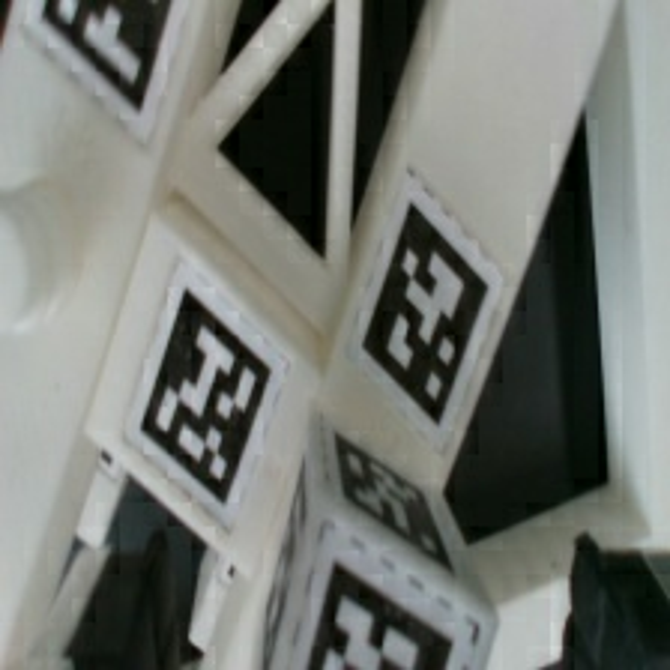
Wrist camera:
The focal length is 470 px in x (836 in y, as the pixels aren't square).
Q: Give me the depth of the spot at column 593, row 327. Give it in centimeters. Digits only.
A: 21.4
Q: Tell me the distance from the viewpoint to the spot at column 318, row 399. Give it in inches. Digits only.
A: 3.9
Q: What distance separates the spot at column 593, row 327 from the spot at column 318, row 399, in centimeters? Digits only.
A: 16.5
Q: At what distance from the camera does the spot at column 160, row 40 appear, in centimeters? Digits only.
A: 9.0
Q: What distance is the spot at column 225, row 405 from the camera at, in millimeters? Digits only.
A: 99
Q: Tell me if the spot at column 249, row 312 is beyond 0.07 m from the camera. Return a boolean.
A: true
